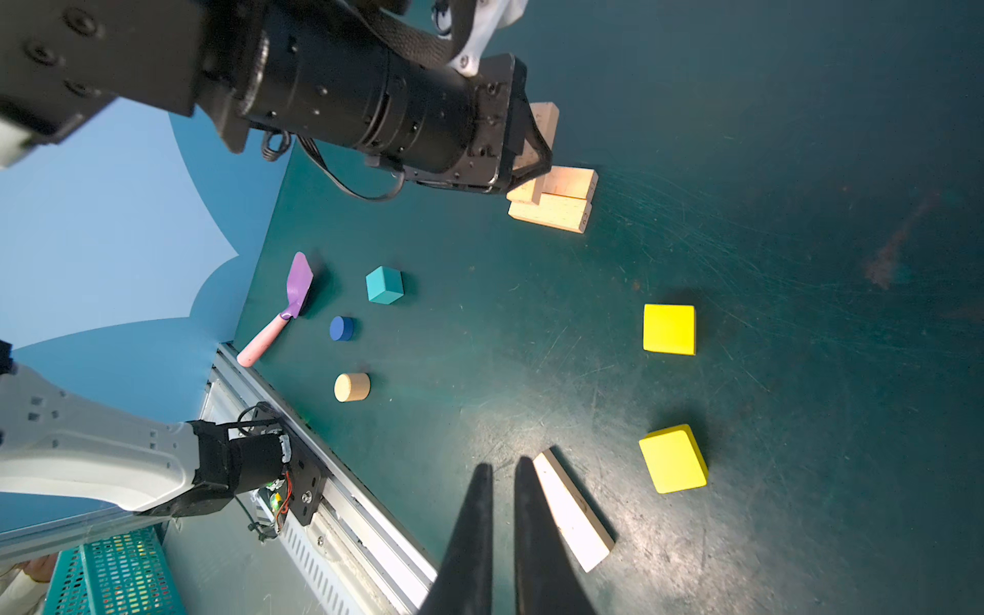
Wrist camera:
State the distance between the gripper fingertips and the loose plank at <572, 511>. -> 0.207m.
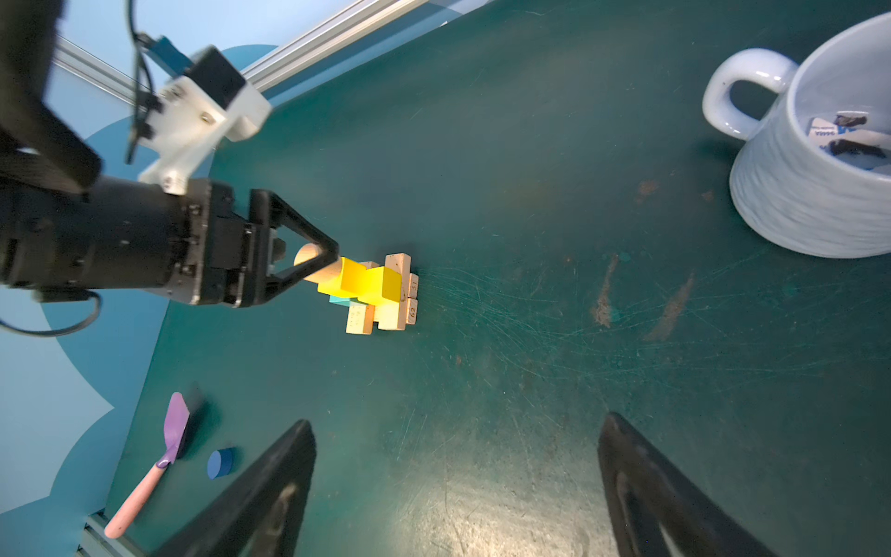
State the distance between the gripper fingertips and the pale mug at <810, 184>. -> 0.222m.
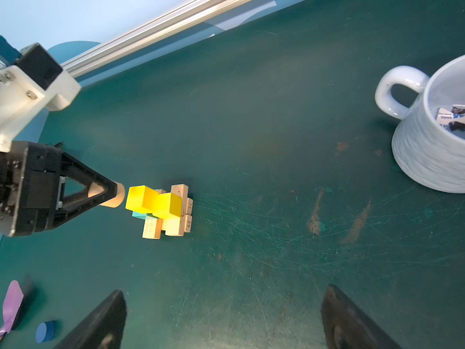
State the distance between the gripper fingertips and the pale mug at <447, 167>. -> 0.242m.
